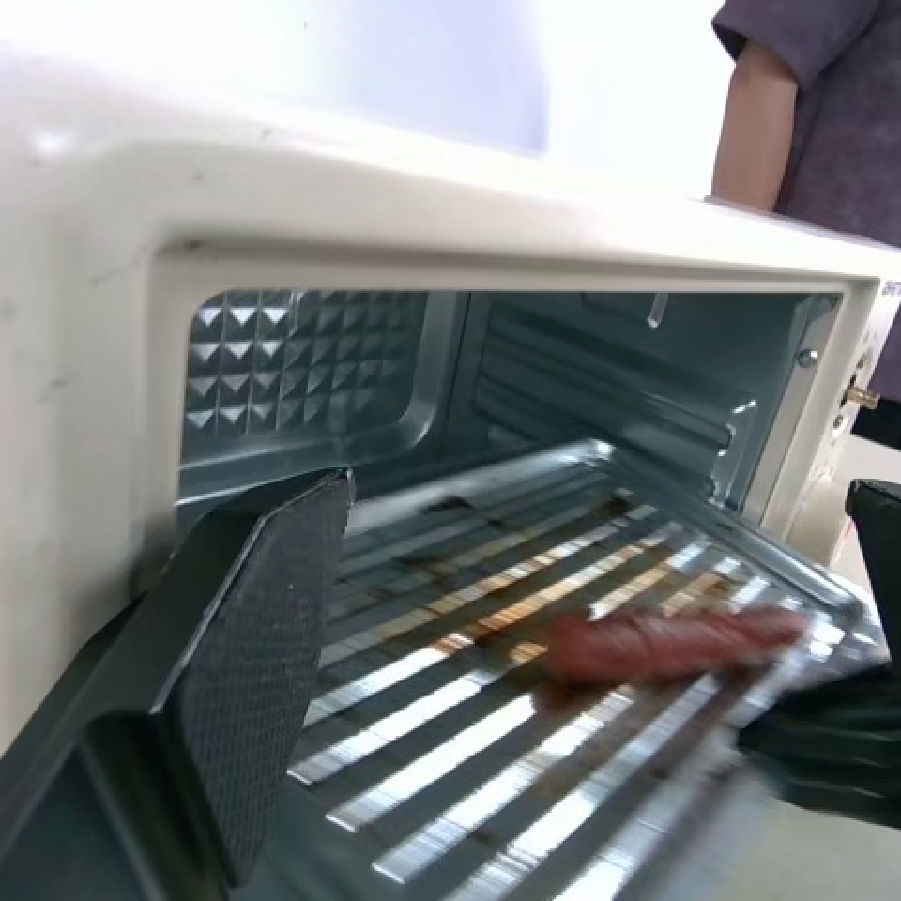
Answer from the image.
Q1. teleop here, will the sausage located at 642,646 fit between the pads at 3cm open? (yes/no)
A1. Yes.

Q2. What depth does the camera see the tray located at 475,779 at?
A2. The camera is separated from the tray located at 475,779 by 17.7cm.

